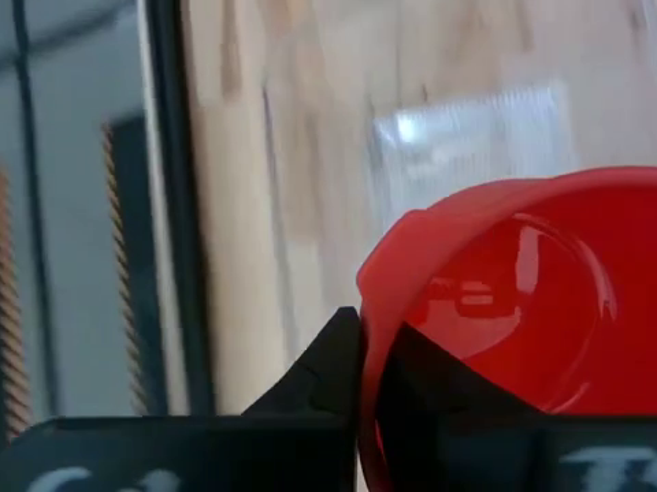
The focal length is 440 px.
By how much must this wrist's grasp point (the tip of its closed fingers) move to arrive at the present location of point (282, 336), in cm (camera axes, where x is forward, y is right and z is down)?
(21.0, -4.2, 4.5)

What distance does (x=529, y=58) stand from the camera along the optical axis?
262mm

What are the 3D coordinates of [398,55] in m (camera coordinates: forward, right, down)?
(0.292, 0.046, -0.125)

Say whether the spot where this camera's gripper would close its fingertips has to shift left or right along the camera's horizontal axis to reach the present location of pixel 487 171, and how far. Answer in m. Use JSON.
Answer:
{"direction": "right", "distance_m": 0.088}

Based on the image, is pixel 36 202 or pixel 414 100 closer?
pixel 414 100

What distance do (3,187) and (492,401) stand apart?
84.47 inches

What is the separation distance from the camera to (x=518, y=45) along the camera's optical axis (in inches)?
10.42

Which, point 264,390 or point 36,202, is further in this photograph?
point 36,202

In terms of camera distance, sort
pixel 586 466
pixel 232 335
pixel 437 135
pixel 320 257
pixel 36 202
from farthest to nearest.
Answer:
pixel 36 202, pixel 232 335, pixel 320 257, pixel 437 135, pixel 586 466

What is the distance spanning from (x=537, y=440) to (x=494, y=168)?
9.97 inches

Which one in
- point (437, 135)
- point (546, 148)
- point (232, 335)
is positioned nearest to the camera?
point (546, 148)

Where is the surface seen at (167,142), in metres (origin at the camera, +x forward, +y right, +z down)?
(0.344, -0.126, -0.081)

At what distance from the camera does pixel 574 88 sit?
0.253 meters

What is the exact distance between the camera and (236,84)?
1.108 feet

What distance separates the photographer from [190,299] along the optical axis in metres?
0.338

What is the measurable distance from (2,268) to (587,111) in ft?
6.800

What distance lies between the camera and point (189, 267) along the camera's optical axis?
34.0 centimetres

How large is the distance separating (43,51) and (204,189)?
178.8 cm

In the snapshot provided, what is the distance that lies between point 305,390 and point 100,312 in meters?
1.666

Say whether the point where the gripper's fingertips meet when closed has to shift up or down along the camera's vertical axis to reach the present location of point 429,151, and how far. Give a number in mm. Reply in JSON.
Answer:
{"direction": "up", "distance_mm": 81}

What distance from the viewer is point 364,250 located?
0.976 feet

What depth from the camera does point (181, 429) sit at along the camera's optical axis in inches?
1.36

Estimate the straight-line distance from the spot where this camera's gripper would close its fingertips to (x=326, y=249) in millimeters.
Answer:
199

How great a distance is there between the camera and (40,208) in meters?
1.649

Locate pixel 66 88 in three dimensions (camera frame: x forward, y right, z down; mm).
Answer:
(1606, -965, -582)

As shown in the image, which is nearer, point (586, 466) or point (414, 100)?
point (586, 466)

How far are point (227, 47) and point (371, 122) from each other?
0.444ft
